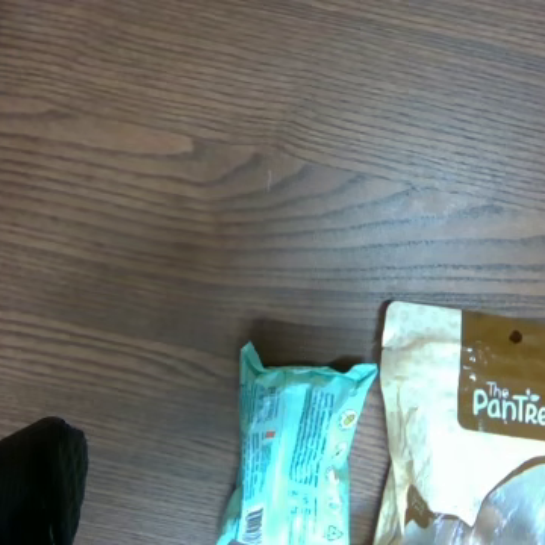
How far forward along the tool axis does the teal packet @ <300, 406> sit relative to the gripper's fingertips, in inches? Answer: 5.4 inches
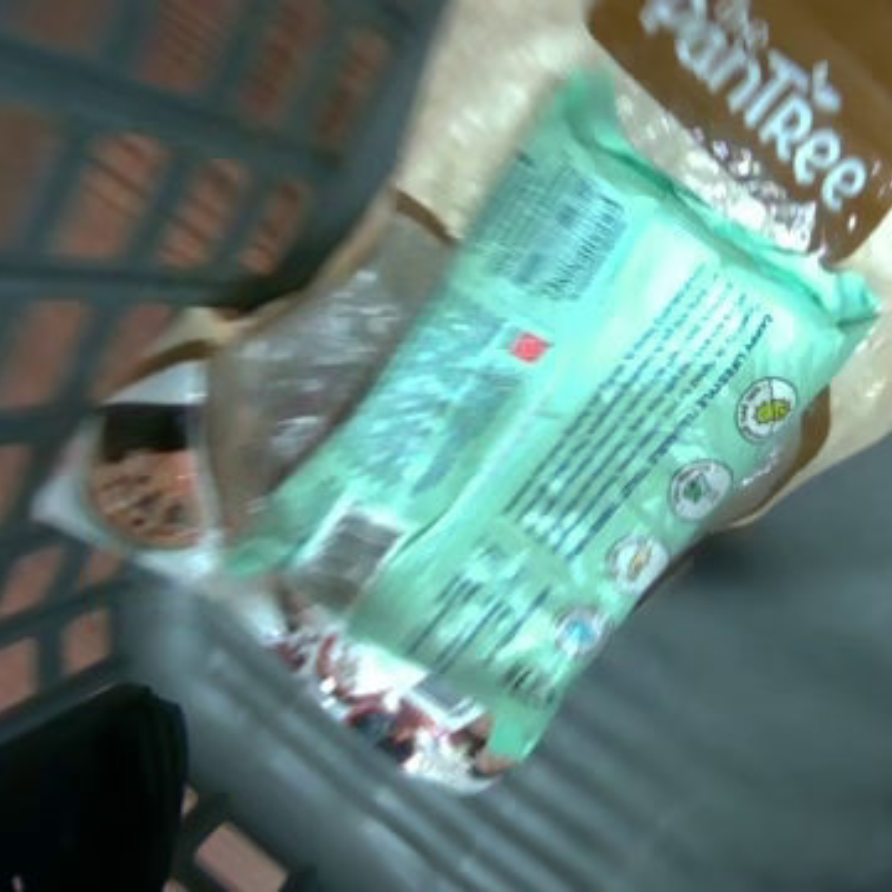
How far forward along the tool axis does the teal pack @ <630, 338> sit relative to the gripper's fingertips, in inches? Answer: 2.6 inches
